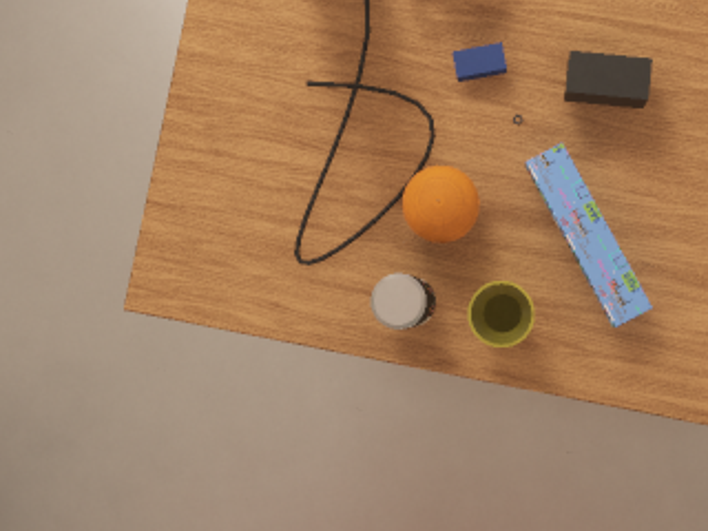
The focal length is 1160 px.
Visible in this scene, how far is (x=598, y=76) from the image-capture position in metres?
1.155

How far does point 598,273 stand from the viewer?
1.162 meters

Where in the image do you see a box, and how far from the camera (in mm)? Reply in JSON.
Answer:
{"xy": [587, 235], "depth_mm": 1165}

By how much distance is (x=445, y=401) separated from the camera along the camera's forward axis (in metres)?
2.021

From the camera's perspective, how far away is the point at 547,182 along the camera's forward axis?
1.173 metres

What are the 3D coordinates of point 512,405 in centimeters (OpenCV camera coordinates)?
(27.5, 24.4, 200.4)

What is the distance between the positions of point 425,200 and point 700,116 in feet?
1.014

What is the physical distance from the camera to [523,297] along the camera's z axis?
114.7cm

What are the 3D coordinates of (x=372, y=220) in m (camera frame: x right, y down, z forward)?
(0.020, -0.048, 1.234)

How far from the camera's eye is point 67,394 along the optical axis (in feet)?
6.949

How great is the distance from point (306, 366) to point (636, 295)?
0.985m

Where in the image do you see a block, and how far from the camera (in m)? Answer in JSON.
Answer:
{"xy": [607, 80], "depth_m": 1.153}

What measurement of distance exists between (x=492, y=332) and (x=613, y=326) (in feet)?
0.410

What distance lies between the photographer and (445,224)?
1160mm

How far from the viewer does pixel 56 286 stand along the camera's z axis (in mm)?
2128

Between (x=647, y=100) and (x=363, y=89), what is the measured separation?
0.988 ft
